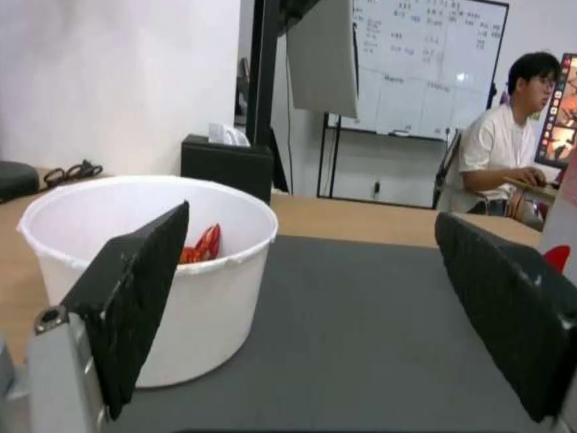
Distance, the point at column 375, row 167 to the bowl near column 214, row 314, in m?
3.179
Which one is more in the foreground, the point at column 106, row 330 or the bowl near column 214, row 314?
point at column 106, row 330
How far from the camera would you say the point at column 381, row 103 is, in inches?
116.2
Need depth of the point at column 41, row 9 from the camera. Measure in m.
0.694
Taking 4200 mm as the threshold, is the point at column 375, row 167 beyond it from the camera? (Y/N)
N.
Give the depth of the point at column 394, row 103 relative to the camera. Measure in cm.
297.3
